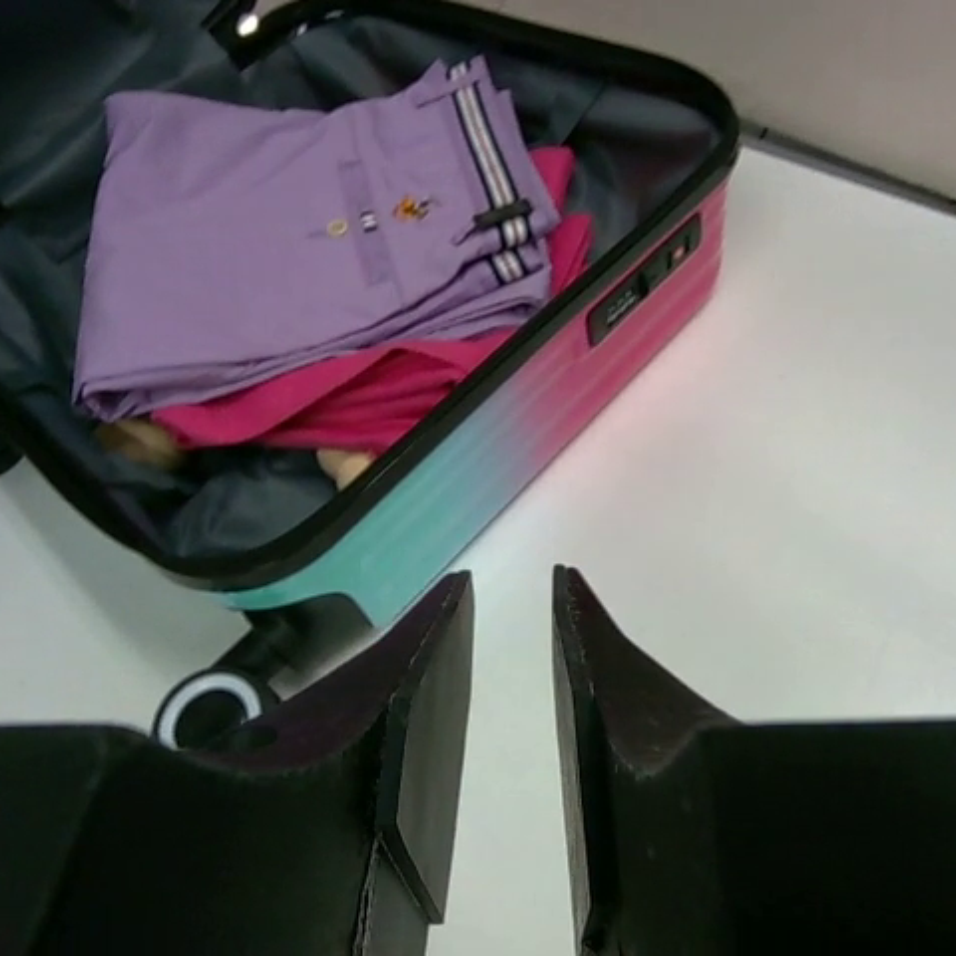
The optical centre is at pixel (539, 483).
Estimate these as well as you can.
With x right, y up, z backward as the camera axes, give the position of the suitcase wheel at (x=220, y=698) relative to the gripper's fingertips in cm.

(-14.2, -7.9, -21.1)

